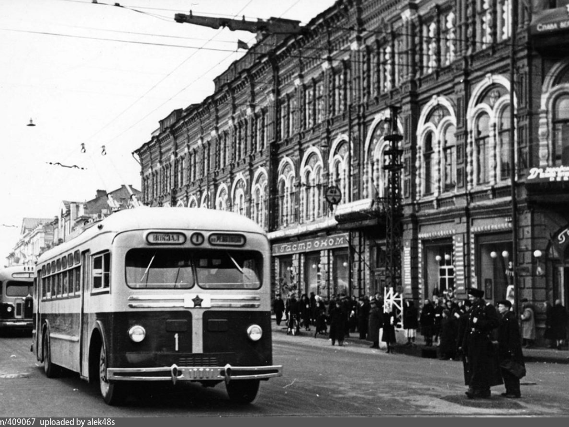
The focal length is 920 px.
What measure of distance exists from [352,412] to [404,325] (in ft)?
57.6

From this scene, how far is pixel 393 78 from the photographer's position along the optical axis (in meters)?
38.8

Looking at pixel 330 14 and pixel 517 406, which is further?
pixel 330 14

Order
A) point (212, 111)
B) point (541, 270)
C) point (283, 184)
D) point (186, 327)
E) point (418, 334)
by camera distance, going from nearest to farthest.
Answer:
1. point (186, 327)
2. point (541, 270)
3. point (418, 334)
4. point (283, 184)
5. point (212, 111)

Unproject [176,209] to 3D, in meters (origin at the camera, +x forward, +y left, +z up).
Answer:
(13.35, 1.57, 0.06)

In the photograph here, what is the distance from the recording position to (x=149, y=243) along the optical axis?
12.7m

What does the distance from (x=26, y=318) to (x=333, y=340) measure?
469 inches

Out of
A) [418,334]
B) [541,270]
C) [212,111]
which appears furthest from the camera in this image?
[212,111]

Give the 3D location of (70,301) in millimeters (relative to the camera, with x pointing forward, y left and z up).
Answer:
(15598, 3640, -1494)

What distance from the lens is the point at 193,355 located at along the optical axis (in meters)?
12.4

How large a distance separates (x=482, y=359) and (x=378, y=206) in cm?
2279

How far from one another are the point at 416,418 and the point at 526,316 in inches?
694

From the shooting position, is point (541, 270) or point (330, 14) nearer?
point (541, 270)

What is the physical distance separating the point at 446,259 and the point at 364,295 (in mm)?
6267

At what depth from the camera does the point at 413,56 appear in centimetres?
3700

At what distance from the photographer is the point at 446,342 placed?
2505 cm

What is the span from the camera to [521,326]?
91.6 ft

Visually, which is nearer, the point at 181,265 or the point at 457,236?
the point at 181,265

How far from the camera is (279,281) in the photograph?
51406mm

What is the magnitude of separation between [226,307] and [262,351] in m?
0.82

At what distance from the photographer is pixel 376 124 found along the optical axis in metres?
40.1

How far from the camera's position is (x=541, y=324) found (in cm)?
2850

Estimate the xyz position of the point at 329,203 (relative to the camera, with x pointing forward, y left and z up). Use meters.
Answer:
(42.50, -2.10, 0.45)
